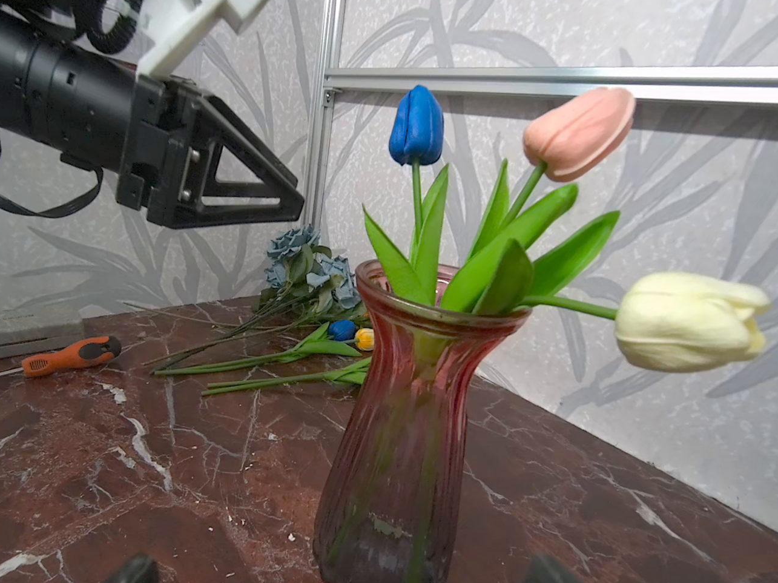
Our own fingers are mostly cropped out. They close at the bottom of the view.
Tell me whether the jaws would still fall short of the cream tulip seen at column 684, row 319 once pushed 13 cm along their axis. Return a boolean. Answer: False
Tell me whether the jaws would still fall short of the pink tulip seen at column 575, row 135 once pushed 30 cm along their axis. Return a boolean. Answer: False
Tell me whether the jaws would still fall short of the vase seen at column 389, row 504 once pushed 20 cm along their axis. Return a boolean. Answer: False
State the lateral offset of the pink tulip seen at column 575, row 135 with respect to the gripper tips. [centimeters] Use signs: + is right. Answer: +11.3
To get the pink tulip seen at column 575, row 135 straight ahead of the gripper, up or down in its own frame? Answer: up
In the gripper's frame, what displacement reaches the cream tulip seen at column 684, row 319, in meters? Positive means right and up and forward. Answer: [+0.125, +0.028, +0.069]
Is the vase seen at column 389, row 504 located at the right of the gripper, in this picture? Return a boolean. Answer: True
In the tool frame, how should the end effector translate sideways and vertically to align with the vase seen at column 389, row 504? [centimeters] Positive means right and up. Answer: [+3.5, -10.9]
